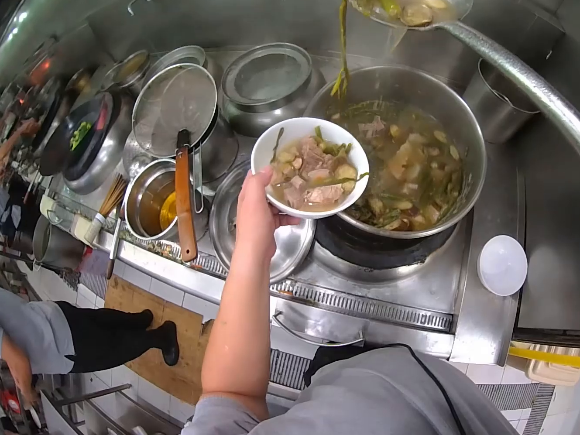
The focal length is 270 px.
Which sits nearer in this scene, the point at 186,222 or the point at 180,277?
the point at 186,222

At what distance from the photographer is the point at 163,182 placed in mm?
797

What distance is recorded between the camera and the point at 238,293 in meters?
0.348

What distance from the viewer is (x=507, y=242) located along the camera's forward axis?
59.4cm

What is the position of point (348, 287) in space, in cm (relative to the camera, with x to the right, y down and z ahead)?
(16.8, 20.4, 75.3)

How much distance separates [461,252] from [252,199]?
694 mm

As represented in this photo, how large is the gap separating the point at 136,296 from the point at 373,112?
186.5 cm

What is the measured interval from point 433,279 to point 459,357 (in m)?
0.257

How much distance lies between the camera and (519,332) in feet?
1.663

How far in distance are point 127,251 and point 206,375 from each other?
71.3 cm

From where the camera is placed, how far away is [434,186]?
511 mm

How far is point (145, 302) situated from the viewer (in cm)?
162.4

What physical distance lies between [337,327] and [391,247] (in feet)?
0.838

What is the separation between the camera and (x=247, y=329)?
1.134 feet

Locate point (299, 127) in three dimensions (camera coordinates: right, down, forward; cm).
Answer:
(1.2, -14.9, 43.2)

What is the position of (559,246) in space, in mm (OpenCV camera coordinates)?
(760, 77, 475)

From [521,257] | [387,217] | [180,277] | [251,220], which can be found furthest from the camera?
[180,277]

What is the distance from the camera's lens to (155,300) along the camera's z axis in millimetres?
1619

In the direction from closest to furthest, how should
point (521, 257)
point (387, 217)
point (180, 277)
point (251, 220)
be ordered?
1. point (251, 220)
2. point (387, 217)
3. point (521, 257)
4. point (180, 277)

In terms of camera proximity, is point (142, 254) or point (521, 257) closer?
point (521, 257)

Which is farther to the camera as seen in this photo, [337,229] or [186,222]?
[337,229]

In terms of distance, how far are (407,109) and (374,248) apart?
0.365 m

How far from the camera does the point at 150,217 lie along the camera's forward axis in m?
0.798
